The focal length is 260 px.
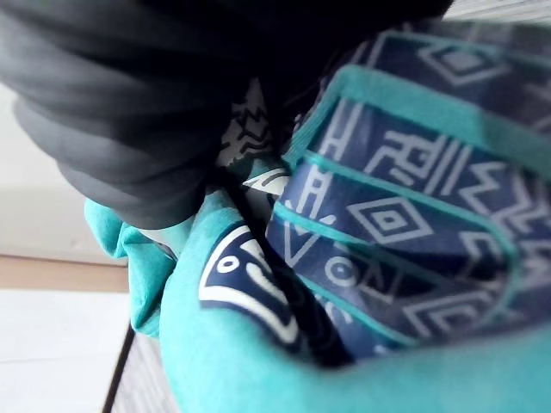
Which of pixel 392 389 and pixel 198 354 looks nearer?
pixel 198 354

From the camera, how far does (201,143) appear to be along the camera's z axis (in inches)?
2.63

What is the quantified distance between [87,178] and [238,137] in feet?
0.139

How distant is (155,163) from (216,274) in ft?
0.100

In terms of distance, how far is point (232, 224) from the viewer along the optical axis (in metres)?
0.068

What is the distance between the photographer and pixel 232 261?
2.44 inches

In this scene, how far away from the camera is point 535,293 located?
0.295ft

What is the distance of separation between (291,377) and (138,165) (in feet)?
0.247

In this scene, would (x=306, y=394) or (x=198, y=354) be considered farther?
(x=306, y=394)

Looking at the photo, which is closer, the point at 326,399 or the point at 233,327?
the point at 233,327

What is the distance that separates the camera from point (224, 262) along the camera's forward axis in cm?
6.3

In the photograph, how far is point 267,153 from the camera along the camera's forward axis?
76mm

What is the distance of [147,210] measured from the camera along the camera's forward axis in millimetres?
76

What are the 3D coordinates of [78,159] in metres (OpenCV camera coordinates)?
(-0.045, -0.013, 0.062)

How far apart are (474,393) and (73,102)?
0.425 ft

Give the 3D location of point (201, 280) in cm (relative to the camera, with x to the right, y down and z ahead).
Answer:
(-1.6, 1.5, 6.3)

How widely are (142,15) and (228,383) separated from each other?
0.076 meters

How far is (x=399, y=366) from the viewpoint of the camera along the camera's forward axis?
8.5 centimetres

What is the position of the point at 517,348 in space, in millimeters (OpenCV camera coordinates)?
(81, 42, 83)

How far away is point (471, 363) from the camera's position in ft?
0.273

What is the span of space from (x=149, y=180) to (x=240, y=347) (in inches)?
1.82
